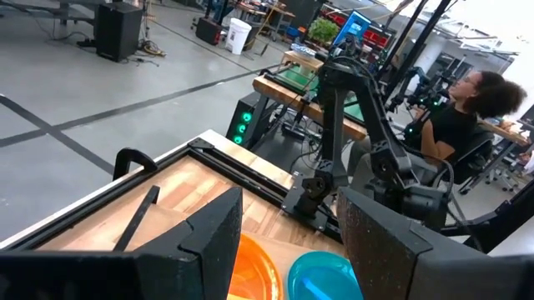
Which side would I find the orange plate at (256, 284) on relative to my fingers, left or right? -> left
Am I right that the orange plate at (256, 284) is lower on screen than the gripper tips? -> yes
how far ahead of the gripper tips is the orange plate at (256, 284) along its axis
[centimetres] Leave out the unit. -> 16.8
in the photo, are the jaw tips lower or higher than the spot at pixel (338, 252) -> higher
